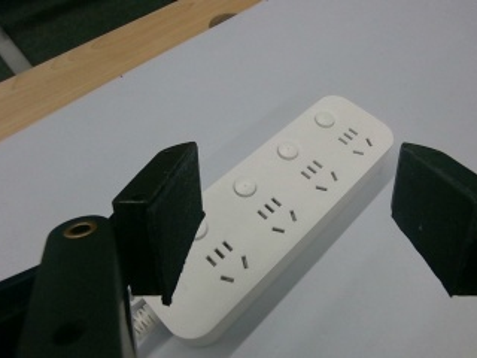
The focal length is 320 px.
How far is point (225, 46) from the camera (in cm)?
34.7
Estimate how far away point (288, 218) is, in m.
0.21
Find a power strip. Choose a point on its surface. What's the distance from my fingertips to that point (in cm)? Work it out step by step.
Where the fingertips would meet: pixel (303, 184), depth ≈ 11.2 cm
Power strip: pixel (282, 194), depth ≈ 21.5 cm
Ahead = object depth - fingertip depth = 21.5 - 11.2 = 10.3 cm
Right of the fingertips ≈ -0.5 cm
Down from the fingertips ≈ 0.8 cm
Distance = sqrt(ahead^2 + right^2 + down^2) = sqrt(10.3^2 + (-0.5)^2 + 0.8^2) = 10.3 cm
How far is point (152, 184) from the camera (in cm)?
8.0
